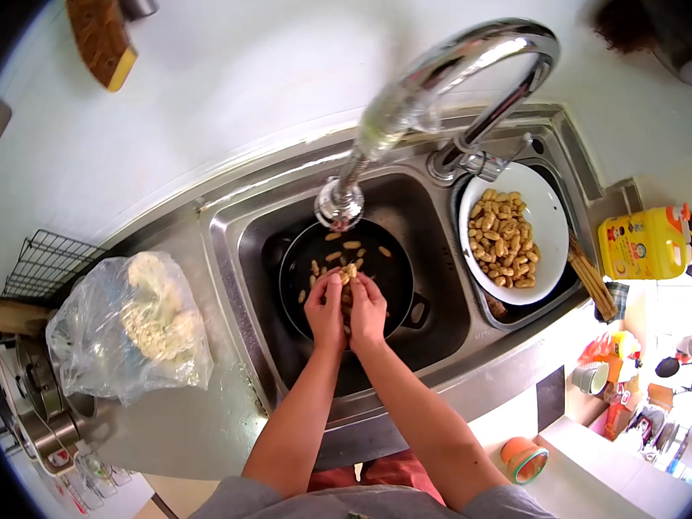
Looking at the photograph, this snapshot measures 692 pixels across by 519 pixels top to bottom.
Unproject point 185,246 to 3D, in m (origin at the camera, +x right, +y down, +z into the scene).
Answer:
(-0.283, -0.023, 0.408)

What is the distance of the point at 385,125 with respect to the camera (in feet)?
0.427

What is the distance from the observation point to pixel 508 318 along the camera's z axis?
1.494ft

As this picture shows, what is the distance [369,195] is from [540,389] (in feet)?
4.945

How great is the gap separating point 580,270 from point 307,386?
57.5 cm

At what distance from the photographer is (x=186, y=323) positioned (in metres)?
0.338

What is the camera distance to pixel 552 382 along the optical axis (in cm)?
111.5

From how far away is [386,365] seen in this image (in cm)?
35.6

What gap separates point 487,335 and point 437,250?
0.186 m

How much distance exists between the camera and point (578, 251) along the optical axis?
404 mm

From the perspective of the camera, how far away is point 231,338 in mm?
394

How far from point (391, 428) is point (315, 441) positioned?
166 millimetres

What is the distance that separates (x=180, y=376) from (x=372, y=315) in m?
0.297

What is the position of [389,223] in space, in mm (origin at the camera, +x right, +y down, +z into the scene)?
(97, -82, 594)

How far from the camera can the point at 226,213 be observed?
404mm

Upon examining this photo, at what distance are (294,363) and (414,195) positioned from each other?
1.305ft

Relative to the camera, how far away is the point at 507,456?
3.178 feet

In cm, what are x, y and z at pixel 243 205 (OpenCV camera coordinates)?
(-16.8, -8.8, 40.8)
